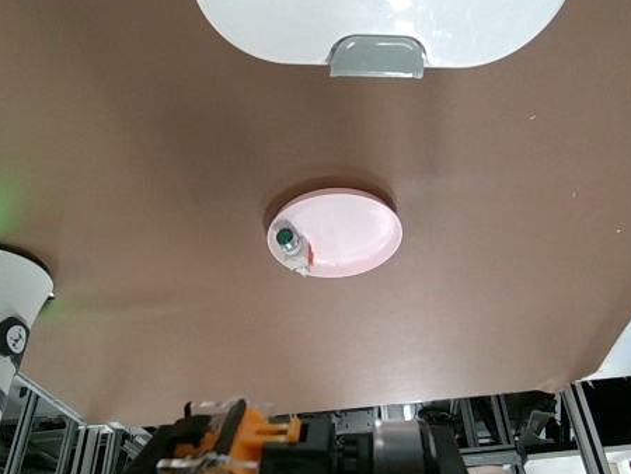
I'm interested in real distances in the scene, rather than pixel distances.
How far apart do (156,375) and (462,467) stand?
3.473 ft

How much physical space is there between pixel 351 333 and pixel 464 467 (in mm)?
871

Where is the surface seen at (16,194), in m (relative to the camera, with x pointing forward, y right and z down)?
(0.678, -0.365, -0.051)

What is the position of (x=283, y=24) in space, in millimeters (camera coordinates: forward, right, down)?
(349, -20, -134)

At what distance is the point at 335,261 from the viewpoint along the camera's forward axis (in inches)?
31.24

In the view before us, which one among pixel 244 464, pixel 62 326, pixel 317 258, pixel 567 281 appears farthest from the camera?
pixel 62 326

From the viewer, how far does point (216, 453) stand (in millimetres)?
126

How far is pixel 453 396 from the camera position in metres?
1.242

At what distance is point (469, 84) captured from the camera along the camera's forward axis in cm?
56.9

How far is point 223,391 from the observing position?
1175 mm

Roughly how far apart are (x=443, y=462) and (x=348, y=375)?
1026mm

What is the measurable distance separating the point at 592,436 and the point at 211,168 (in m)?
1.008

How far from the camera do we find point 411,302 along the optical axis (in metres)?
0.911

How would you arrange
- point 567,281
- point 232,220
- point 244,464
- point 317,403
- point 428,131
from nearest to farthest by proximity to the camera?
1. point 244,464
2. point 428,131
3. point 232,220
4. point 567,281
5. point 317,403

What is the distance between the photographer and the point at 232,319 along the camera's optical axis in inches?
36.71

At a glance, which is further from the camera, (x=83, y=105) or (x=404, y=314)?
(x=404, y=314)

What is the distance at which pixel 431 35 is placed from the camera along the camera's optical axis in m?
0.358

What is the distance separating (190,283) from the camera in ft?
2.780

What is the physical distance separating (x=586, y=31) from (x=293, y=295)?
55.0 cm

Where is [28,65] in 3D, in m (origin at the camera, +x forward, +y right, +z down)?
(0.540, -0.276, -0.165)

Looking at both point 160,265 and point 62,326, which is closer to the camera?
point 160,265

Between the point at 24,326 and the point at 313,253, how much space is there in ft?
1.355

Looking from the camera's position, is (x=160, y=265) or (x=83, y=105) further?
(x=160, y=265)
